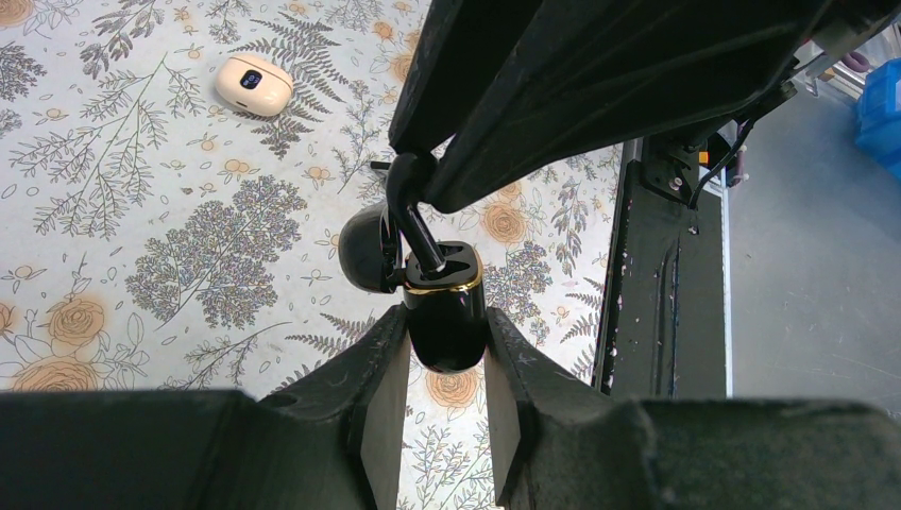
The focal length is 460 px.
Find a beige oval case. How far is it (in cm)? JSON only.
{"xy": [254, 85], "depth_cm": 34.8}
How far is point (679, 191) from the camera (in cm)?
48.8
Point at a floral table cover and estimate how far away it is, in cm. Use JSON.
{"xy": [180, 201], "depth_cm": 31.8}
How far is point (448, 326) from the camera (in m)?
0.122
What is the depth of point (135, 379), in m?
0.269
